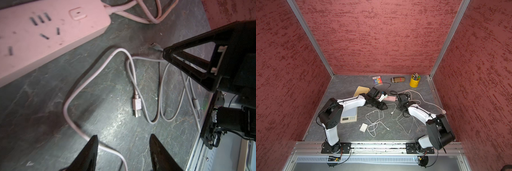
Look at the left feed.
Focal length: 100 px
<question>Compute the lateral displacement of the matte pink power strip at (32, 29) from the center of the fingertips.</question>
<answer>Left: 8.5 centimetres.</answer>
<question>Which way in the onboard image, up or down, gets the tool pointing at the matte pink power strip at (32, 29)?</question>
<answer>Up.</answer>
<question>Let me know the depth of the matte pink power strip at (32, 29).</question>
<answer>8.9 centimetres.</answer>
